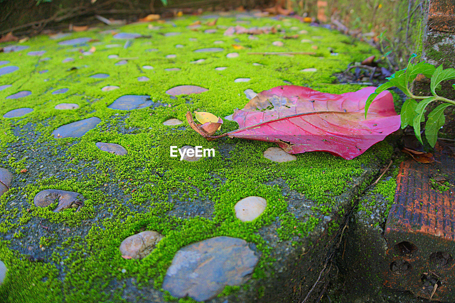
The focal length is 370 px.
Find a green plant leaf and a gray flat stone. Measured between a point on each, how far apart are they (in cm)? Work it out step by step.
Green plant leaf: pixel (421, 116), depth ≈ 28.1 cm
Gray flat stone: pixel (209, 268), depth ≈ 23.8 cm
Offset across the image ≈ 18.6 cm
Depth offset = 28.1 - 23.8 = 4.3 cm
Total distance = √(offset across the image² + depth offset²) = √(18.6² + 4.3²) = 19.1 cm
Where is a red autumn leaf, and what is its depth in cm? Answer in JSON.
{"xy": [314, 119], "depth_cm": 34.4}
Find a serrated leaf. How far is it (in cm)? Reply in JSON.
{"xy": [408, 112], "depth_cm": 29.8}
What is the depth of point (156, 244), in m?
0.257
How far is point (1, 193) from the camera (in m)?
0.301
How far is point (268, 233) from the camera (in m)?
0.255
